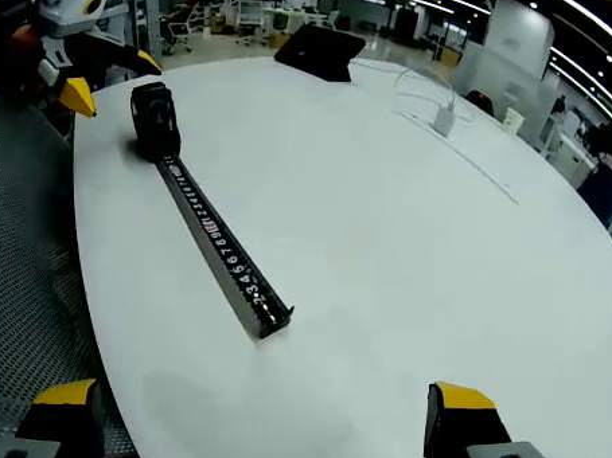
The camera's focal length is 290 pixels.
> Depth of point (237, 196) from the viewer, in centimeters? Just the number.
27.0
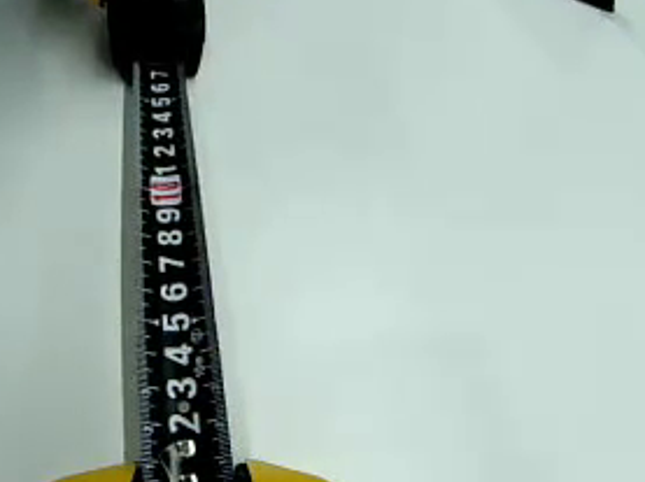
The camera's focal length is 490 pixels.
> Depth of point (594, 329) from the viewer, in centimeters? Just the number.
18.8
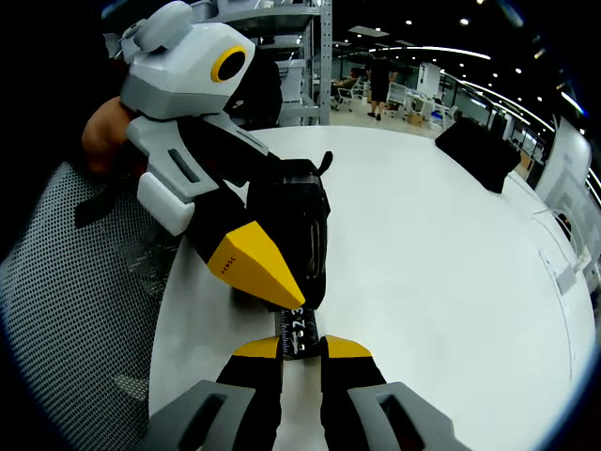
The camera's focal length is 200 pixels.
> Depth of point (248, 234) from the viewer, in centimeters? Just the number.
8.7
